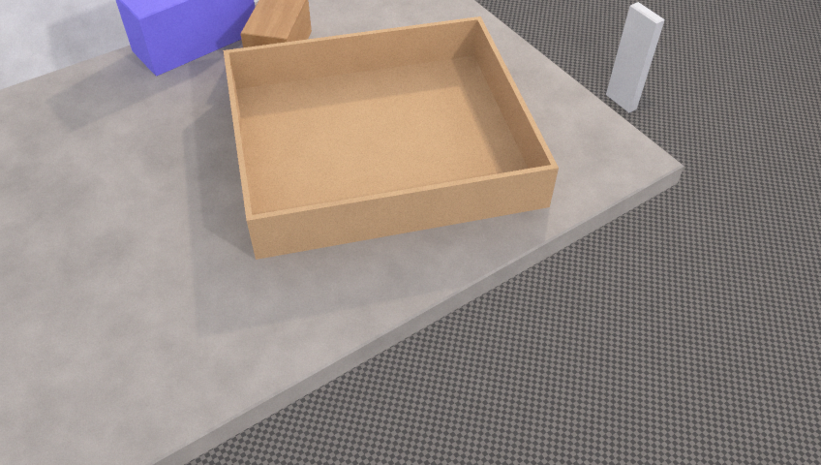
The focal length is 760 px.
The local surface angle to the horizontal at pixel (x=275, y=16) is 0 deg.
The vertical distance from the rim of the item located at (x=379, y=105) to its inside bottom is 50 mm.
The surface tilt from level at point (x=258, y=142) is 0 deg.
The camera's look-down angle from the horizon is 50 deg.
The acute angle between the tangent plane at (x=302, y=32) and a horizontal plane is 90 deg.
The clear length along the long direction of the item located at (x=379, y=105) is 283 mm.
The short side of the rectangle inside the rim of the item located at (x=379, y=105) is 241 mm.
